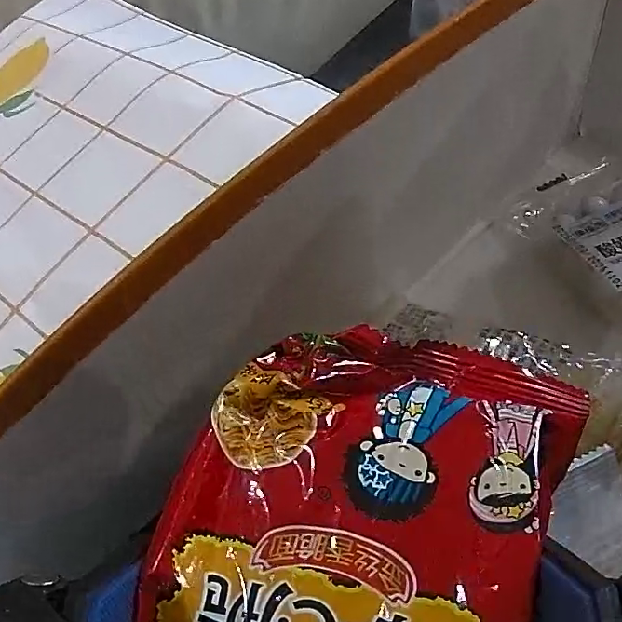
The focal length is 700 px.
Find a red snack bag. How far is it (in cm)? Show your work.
Location: (342, 563)
Edge pixels: (165, 508), (533, 603)
Size in pixels = sqrt((533 - 165)^2 + (603 - 508)^2) = 380 px
Real size ≈ 7.4 cm
Depth = focal length * real size / size in pixels = 700 * 7.4 / 380 = 13.6 cm
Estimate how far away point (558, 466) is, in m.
0.145
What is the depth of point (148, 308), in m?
0.147
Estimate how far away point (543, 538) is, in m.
0.133
